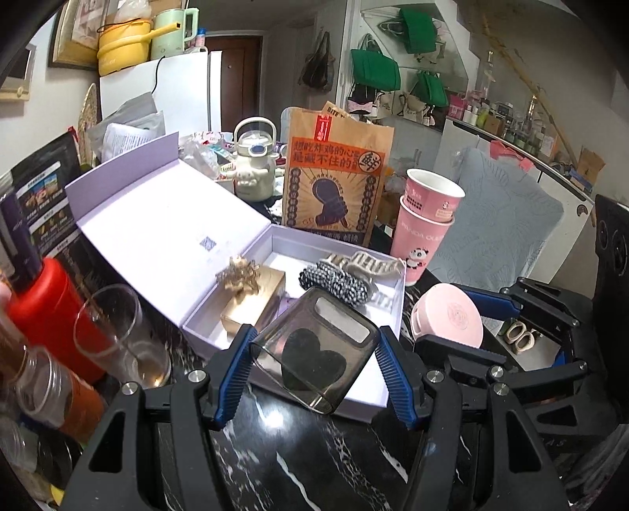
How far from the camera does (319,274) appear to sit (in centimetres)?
32.5

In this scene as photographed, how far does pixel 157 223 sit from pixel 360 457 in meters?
0.372

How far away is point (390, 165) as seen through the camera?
193.0cm

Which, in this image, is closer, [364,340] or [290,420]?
[364,340]

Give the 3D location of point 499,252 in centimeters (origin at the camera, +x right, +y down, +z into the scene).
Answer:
(64.4, -4.7, 65.5)

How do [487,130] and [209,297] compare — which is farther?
[487,130]

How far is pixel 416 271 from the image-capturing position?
35.7cm

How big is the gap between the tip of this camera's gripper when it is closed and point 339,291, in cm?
18.1

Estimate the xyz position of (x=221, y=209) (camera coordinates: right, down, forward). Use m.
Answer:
(-0.140, -0.086, 0.341)

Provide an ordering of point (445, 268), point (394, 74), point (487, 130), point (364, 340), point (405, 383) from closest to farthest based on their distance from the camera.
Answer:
1. point (405, 383)
2. point (364, 340)
3. point (445, 268)
4. point (487, 130)
5. point (394, 74)

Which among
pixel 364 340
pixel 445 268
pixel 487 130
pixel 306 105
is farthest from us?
pixel 306 105

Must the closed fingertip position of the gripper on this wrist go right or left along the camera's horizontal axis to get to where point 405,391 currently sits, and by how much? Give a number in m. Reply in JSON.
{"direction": "right", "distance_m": 0.032}

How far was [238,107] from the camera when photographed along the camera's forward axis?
3.030 metres

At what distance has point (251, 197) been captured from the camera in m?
0.527

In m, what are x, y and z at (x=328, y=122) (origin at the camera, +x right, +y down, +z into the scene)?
(0.020, -0.193, 0.283)

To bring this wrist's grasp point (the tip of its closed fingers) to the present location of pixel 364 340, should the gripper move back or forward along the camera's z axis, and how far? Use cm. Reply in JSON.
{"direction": "back", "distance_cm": 3.1}

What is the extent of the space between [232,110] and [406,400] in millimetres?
4035

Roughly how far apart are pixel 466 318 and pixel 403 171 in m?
2.234

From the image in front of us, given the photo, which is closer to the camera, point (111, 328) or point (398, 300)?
point (111, 328)

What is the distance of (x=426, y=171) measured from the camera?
0.321 m

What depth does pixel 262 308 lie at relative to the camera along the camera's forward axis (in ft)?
0.910

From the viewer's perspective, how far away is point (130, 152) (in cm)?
24.9

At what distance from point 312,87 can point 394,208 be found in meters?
1.334

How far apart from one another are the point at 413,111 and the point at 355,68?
88.8cm

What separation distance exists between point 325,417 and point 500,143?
5.261 ft

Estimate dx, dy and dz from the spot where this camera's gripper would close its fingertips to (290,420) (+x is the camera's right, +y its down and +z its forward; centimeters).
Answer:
(-2.4, 12.9, 8.7)

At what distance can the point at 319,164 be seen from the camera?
32.6cm
